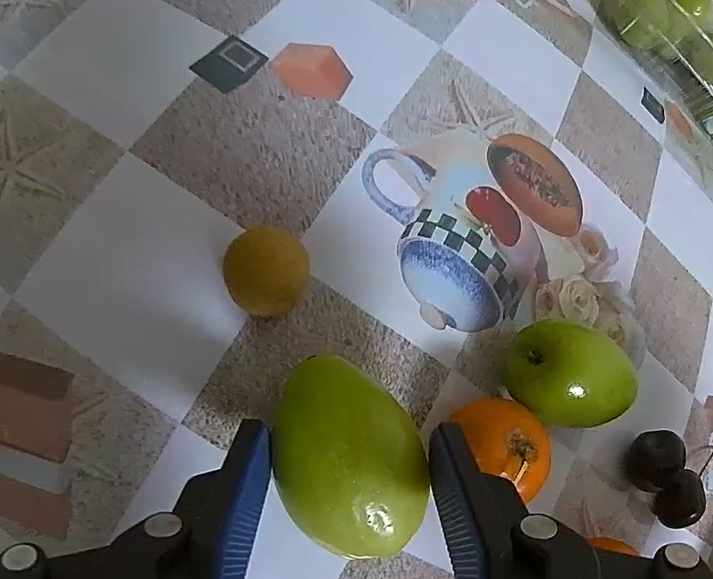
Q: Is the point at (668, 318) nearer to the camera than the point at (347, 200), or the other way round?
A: The point at (347, 200).
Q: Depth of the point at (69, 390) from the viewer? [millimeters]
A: 124 mm.
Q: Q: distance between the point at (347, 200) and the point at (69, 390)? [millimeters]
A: 109 mm.
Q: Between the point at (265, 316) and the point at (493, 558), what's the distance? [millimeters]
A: 93 mm.
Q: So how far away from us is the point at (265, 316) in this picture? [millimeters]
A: 140 mm.
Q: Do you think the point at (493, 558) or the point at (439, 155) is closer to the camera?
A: The point at (493, 558).
